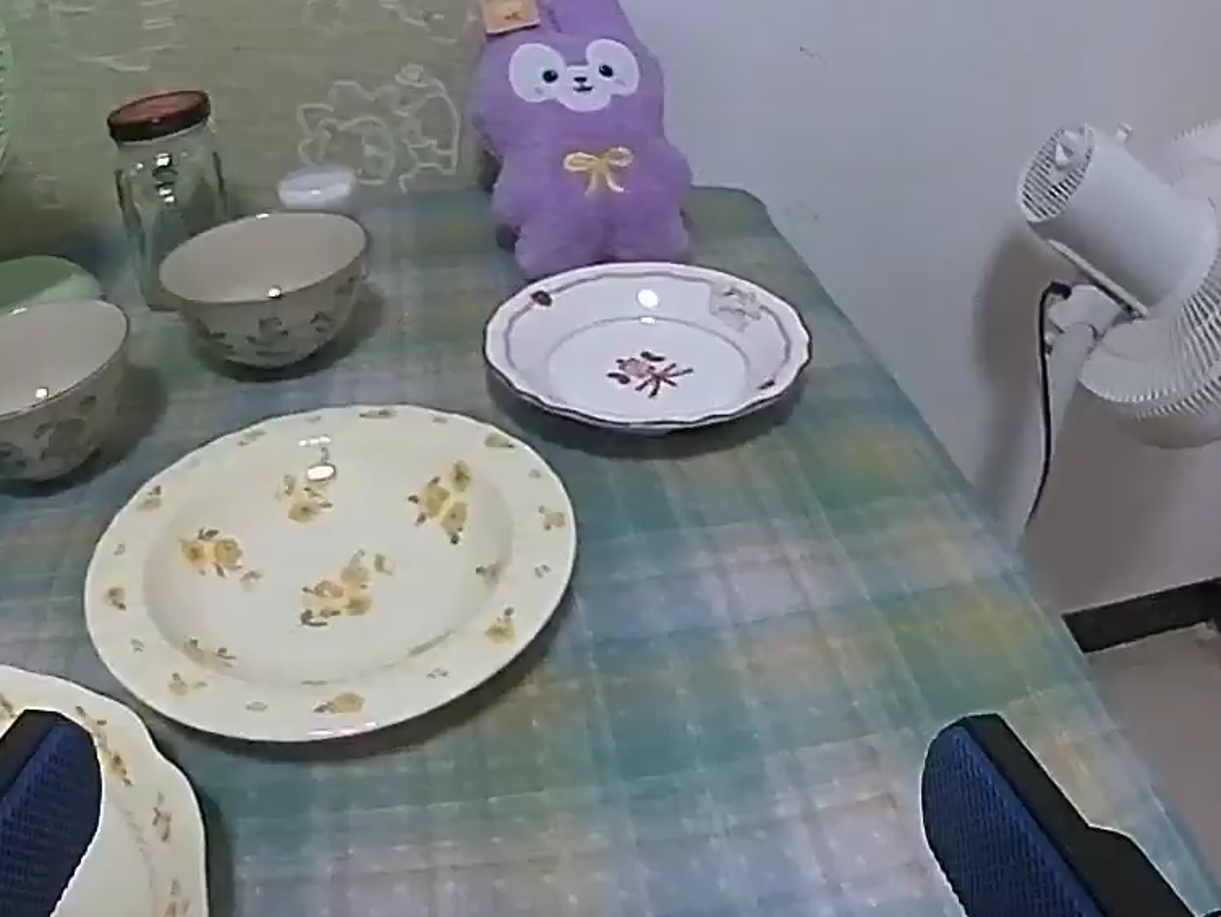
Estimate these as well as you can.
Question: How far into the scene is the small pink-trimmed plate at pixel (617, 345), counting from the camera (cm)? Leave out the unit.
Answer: 57.4

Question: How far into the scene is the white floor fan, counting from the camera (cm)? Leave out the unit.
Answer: 63.1

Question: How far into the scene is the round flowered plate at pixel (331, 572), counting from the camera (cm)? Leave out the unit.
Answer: 43.0

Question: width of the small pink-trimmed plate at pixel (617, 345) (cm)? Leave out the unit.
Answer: 17.3

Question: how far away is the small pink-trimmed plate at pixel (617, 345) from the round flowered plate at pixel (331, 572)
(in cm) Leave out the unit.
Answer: 23.0

